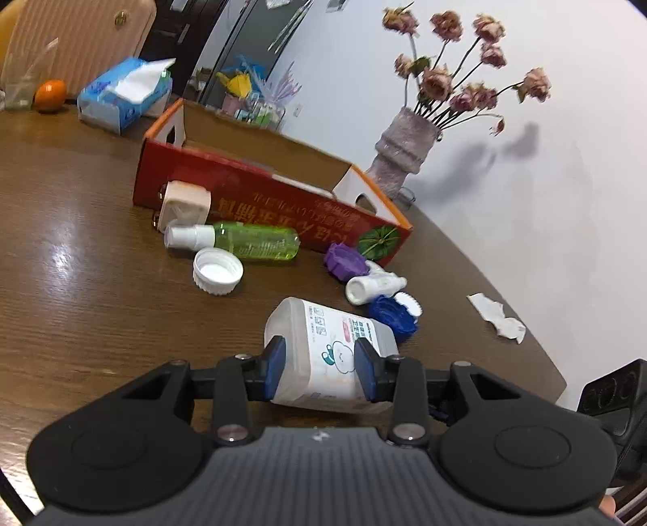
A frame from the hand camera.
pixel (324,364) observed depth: 139 mm.
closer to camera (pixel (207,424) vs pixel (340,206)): Pixel (207,424).
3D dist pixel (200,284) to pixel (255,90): 2593 mm.
